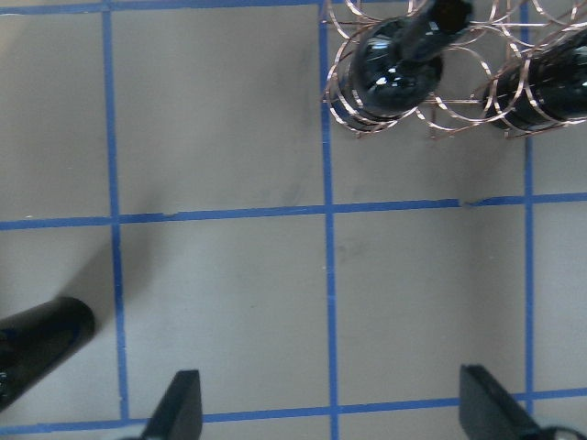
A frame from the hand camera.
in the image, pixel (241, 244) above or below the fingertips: Above.
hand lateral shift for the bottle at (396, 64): 2.4 inches to the right.
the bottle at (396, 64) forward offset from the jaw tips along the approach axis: 6.2 inches.
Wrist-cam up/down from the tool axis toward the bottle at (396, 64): Up.
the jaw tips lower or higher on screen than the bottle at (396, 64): Lower.
